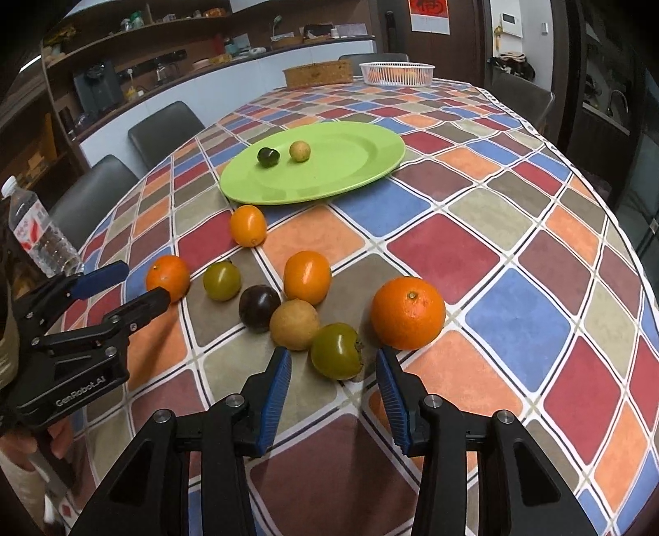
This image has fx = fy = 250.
Let me know the depth of the green tomato at (335, 356). Measure in inches. Format: JSON
Answer: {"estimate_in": 4.6}
What's the range from the camera to the point at (279, 425), in inches? Format: JSON
Answer: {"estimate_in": 4.7}
The point at (437, 104) and the green tomato at (335, 356): distance, in inches? Format: JSON
Answer: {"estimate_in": 23.2}
please estimate depth for the point at (377, 373)
Measure in inches. Format: JSON
Answer: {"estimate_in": 4.3}
From the camera, how far is the point at (307, 139), in inches? Format: JSON
Answer: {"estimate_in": 12.6}
Can you tell how far the point at (437, 104) is from the camera, in inches? Format: JSON
Answer: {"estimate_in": 17.0}
Tell me the distance from the viewpoint to the point at (272, 412). Measure in inches. Format: JSON
Answer: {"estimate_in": 3.2}
Determine whether the point at (259, 303) is positioned at a distance of less than 3 inches from the camera. Format: JSON
Answer: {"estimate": false}
